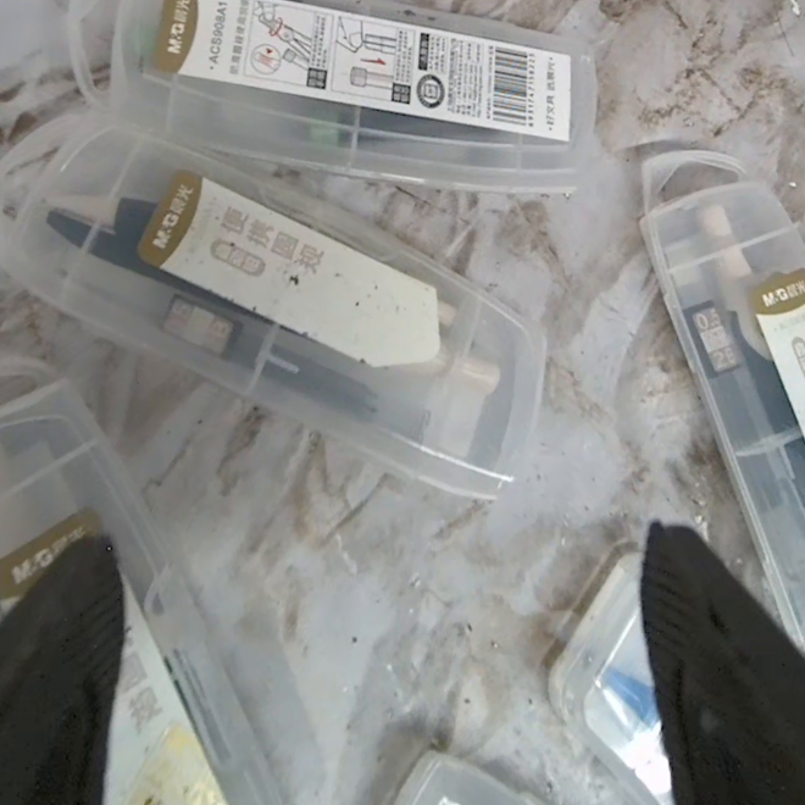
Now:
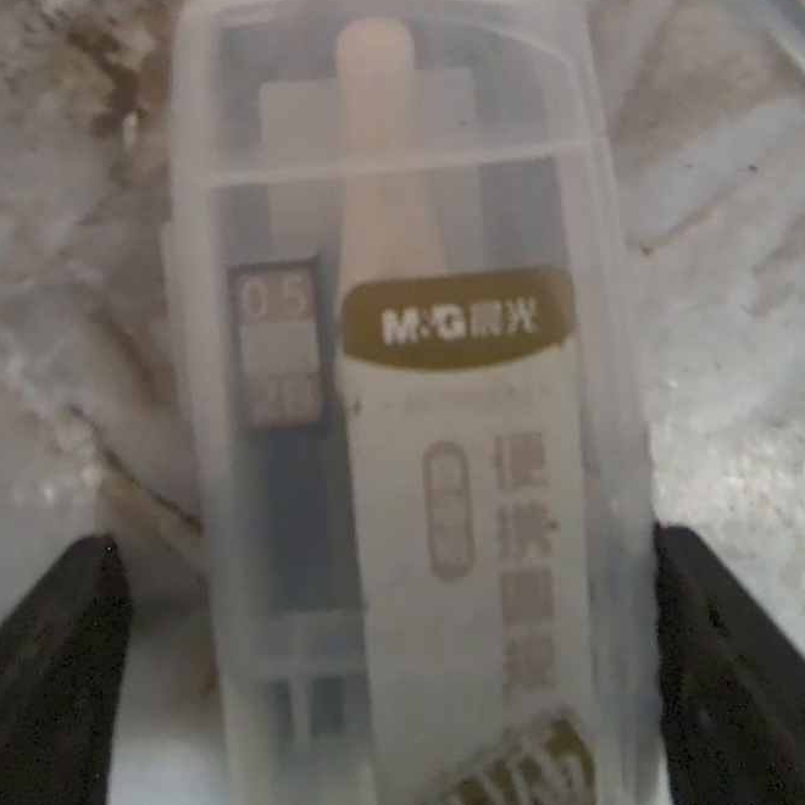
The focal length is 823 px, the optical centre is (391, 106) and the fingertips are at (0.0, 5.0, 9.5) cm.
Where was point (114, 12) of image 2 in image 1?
out of view
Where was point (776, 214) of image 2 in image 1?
[218, 440]
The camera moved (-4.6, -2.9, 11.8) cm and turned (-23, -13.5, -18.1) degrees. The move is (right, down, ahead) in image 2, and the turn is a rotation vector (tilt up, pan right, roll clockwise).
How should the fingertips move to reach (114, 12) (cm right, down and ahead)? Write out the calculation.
Match in image 1: out of view, so can't triangulate
Estimated depth ≈ 9.1 cm
Right of the camera = (x − centre x) × depth ÷ focal length = (114 − 391) × 9.1 ÷ 823 = -3.1 cm
Down from the camera = (y − centre y) × depth ÷ focal length = (12 − 106) × 9.1 ÷ 823 = -1.0 cm
From the fingertips = (right, down, depth) − fingertips = (-3.1, -1.0, 9.1) − (0.0, 5.0, 9.5) = (-3.1, -6.0, -0.4) cm
If I closed now, would that point be between the fingertips? no
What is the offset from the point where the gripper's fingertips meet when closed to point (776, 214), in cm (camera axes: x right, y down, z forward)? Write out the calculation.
Match in image 1: (218, 440)
Lens distortion: small
Without the rotation = (218, 440) rotated by (23, 13.5, 18.1) degrees = (382, 59)
Shift in x = 382 − 776 = -394 px
Pixels from centre = 382 − 391 = -9 px
Depth = (focal length × move right − pixels from centre × move ahead) ÷ shift = (823 × (-4.6) − (-9) × 11.8) ÷ (-394) = (-3785.8 − (-106.2)) ÷ (-394) = -3679.6 ÷ (-394) = 9.3 cm
Right of the camera = (x − centre x) × depth ÷ focal length = (776 − 391) × 9.3 ÷ 823 = 4.4 cm
Down from the camera = (y − centre y) × depth ÷ focal length = (214 − 106) × 9.3 ÷ 823 = 1.2 cm
From the fingertips = (right, down, depth) − fingertips = (4.4, 1.2, 9.3) − (0.0, 5.0, 9.5) = (4.4, -3.8, -0.2) cm
If I closed now, would that point be between the fingertips? no
